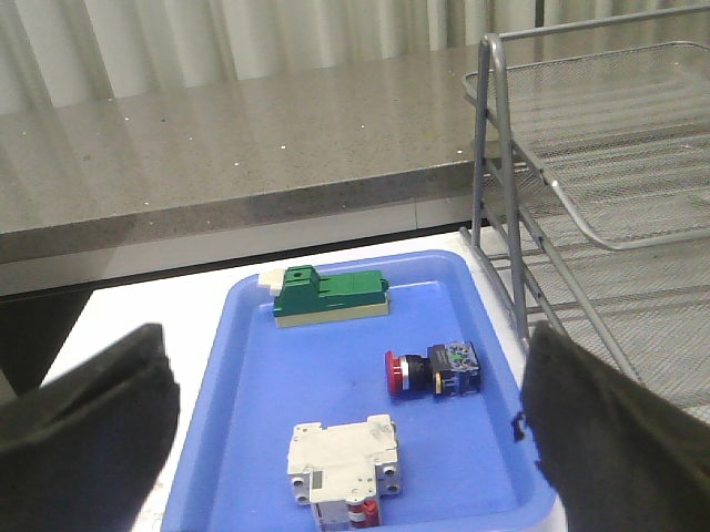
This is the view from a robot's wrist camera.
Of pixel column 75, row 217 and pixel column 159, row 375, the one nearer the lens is pixel column 159, row 375.
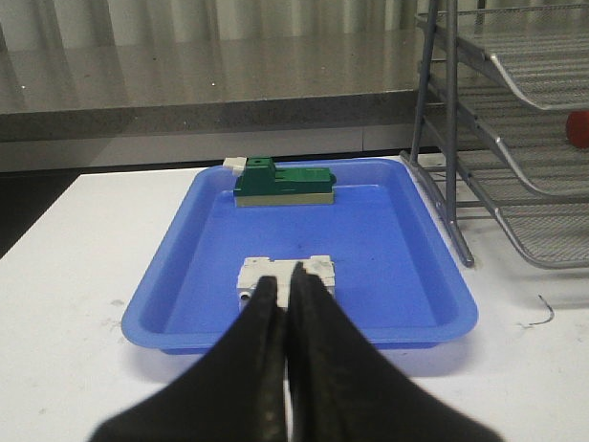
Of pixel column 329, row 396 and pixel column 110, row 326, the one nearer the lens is pixel column 329, row 396.
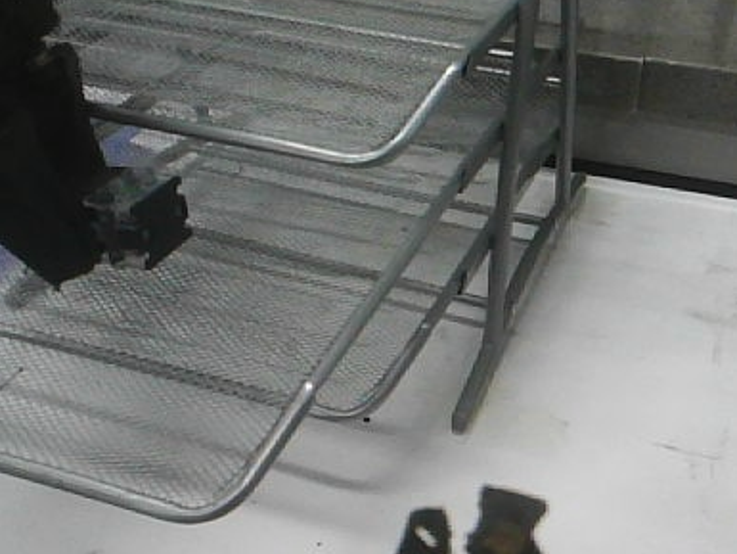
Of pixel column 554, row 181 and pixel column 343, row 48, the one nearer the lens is pixel column 343, row 48.
